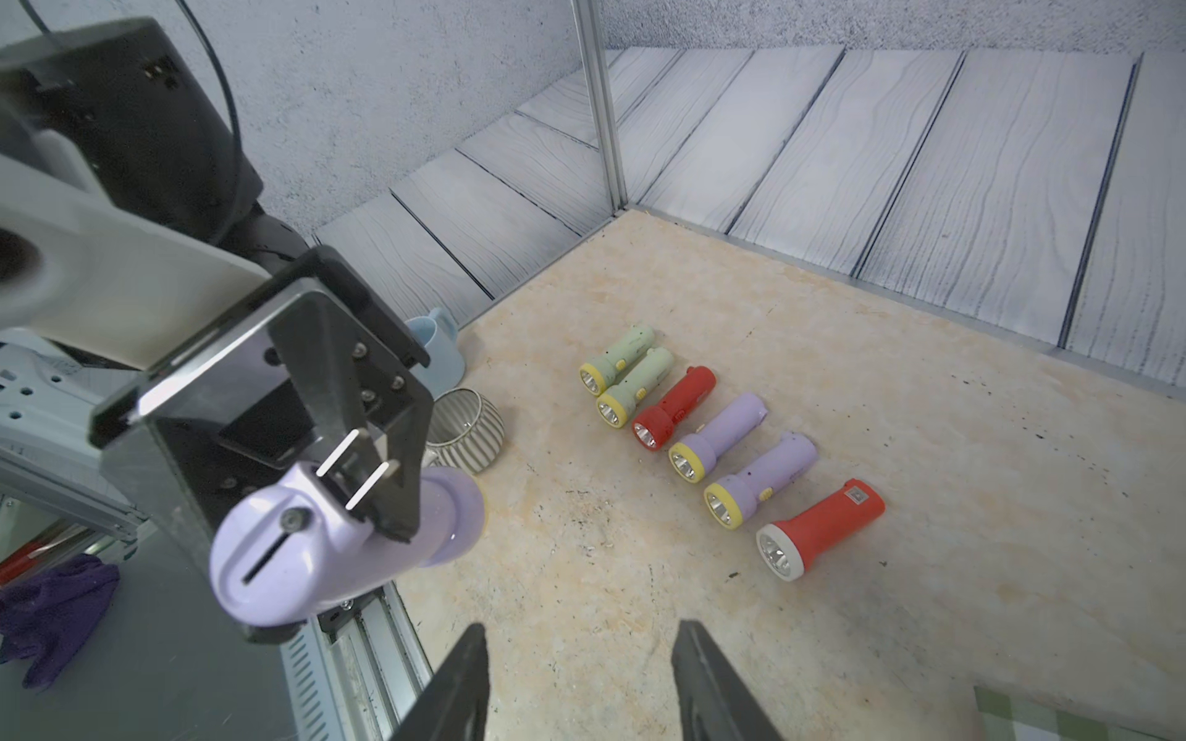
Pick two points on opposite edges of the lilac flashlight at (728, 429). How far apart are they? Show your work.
True size ≈ 12.3 cm
Opposite edges: (677, 470), (762, 403)
Size in the image = √((762 - 677)² + (470 - 403)²) = 108 px
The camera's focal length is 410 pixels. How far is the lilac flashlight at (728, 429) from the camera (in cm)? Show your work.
Depth = focal length · true size / size in the image = 410 · 12.3 / 108 = 46.7 cm
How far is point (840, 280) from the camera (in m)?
0.59
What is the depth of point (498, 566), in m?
0.46
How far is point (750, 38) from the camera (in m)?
0.57
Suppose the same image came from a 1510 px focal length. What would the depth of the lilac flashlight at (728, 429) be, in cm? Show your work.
Depth = focal length · true size / size in the image = 1510 · 12.3 / 108 = 172.0 cm
